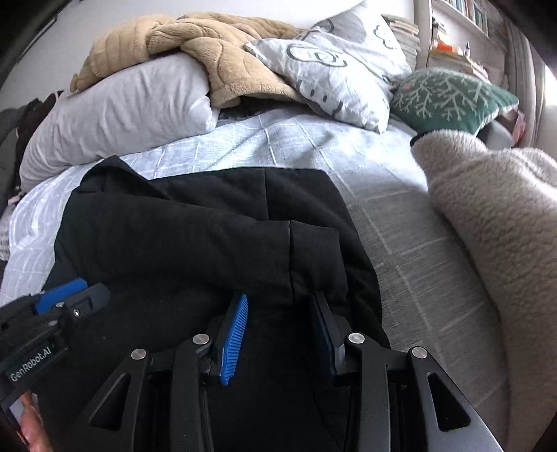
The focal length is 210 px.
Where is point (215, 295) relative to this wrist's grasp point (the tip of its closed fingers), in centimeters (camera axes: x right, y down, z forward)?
(-4.3, -0.2, 0.4)

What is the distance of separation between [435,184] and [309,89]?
0.364 m

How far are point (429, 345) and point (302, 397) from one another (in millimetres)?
91

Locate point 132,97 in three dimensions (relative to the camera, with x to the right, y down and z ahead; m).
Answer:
(-0.304, -0.300, 0.286)

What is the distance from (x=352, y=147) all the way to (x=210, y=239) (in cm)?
27.4

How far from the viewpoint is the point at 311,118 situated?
42.1cm

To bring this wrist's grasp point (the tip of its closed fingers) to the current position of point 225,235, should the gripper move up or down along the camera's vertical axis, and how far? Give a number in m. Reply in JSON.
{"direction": "up", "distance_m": 0.041}

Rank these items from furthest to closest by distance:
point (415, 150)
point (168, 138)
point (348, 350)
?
point (168, 138), point (415, 150), point (348, 350)

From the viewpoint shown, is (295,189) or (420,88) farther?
(420,88)

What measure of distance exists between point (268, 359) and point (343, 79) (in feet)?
1.619

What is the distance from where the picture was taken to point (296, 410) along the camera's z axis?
0.096 m

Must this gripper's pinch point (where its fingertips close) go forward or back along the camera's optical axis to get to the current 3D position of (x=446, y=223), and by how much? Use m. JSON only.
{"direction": "forward", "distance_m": 0.030}

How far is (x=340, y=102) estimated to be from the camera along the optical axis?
362 millimetres

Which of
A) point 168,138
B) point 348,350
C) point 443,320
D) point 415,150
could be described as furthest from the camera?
point 168,138

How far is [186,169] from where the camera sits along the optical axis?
30.4 cm

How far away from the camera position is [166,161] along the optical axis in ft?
1.062

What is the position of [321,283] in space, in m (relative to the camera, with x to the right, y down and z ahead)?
(0.024, 0.024, 0.122)

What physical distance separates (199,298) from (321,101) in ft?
1.451

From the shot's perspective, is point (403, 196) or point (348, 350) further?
point (403, 196)

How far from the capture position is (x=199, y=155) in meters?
0.334

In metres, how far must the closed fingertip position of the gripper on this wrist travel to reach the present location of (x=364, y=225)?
0.106

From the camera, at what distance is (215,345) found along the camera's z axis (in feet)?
0.248

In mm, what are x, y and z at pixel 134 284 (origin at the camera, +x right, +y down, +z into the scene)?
(-114, 33, 138)

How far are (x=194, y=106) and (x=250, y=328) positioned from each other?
0.390 m

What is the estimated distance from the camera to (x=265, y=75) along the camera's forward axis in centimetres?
33.7

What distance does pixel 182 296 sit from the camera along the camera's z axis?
0.135 m

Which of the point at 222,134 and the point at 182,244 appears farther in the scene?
the point at 222,134
